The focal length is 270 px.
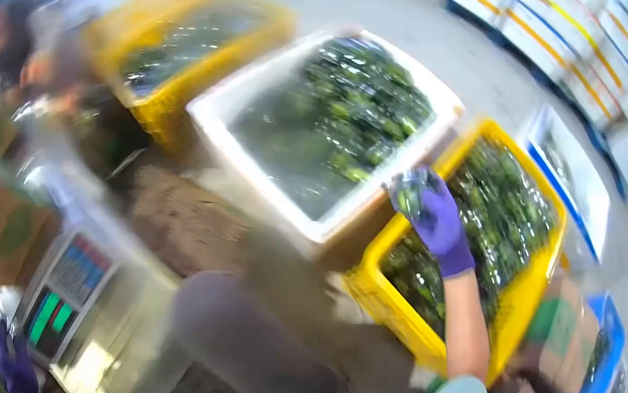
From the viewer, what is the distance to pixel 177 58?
0.708 metres

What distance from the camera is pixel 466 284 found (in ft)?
1.171

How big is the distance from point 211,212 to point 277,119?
31.2cm

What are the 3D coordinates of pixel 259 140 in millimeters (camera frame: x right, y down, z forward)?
(-142, -148, 702)

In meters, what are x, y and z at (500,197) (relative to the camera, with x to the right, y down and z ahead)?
(0.544, -0.002, 0.655)

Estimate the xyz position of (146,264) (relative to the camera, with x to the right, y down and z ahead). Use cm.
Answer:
(-28.2, 11.4, 38.7)

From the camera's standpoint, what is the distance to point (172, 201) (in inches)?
21.05

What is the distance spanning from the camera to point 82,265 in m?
0.329

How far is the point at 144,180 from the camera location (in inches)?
21.62

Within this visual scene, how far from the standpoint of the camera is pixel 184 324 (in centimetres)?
29.7

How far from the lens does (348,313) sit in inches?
27.60

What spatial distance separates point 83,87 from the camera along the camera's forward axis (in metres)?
0.569

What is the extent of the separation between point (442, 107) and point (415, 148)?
7.76 inches

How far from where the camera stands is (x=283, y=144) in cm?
71.4
